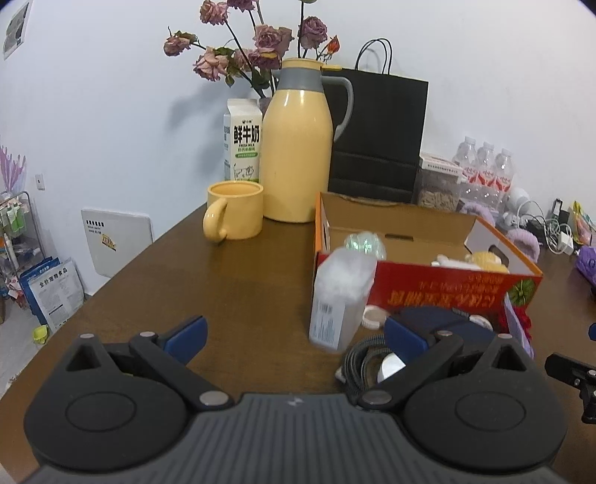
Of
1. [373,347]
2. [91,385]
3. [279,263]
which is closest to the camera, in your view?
[91,385]

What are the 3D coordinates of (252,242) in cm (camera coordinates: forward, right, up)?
(44.7, -7.1, 1.1)

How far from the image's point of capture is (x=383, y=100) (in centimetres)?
52.7

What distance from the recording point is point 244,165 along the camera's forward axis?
0.584 metres

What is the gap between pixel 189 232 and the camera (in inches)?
18.25

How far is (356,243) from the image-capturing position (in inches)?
14.12

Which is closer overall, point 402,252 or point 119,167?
point 402,252

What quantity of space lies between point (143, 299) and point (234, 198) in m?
0.202

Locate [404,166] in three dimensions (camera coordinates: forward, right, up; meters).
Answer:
(0.575, 0.244, 0.186)

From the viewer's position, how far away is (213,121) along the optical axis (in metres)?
0.715

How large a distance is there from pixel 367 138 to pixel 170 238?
0.457 m

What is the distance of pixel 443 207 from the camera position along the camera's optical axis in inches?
22.91

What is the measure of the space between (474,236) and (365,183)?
0.889 ft

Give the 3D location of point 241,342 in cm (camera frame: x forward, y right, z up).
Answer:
(25.8, -5.3, -9.2)

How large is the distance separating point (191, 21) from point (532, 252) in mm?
1072

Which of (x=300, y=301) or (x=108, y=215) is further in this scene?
(x=108, y=215)

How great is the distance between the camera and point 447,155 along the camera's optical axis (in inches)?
25.30

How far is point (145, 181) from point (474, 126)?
1.038 m

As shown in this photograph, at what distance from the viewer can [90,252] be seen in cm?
104.4

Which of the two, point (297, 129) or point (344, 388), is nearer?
point (344, 388)

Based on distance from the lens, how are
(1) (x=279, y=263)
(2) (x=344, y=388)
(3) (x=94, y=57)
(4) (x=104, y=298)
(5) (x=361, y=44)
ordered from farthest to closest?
1. (3) (x=94, y=57)
2. (5) (x=361, y=44)
3. (1) (x=279, y=263)
4. (4) (x=104, y=298)
5. (2) (x=344, y=388)

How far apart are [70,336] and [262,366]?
0.717ft

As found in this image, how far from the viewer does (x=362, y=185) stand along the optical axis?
2.024 ft
